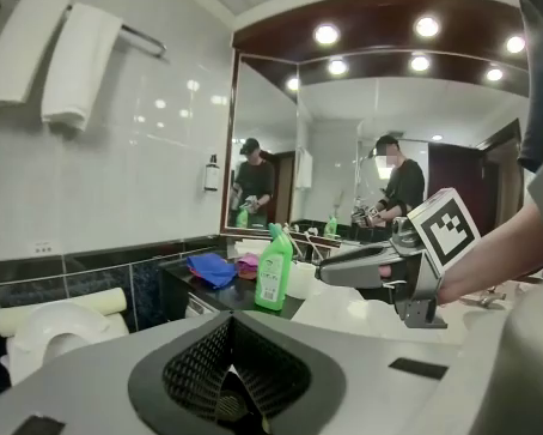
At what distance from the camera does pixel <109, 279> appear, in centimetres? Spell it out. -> forty-four centimetres
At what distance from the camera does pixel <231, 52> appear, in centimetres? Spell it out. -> eighty-two centimetres
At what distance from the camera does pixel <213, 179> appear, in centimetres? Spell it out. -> seventy-six centimetres
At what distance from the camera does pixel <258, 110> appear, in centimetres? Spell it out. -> one hundred seven centimetres
